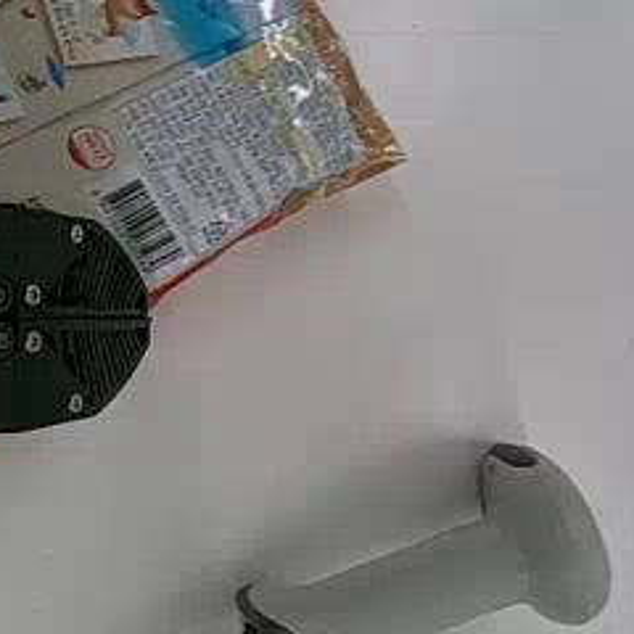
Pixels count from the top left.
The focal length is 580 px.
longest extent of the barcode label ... 3 centimetres
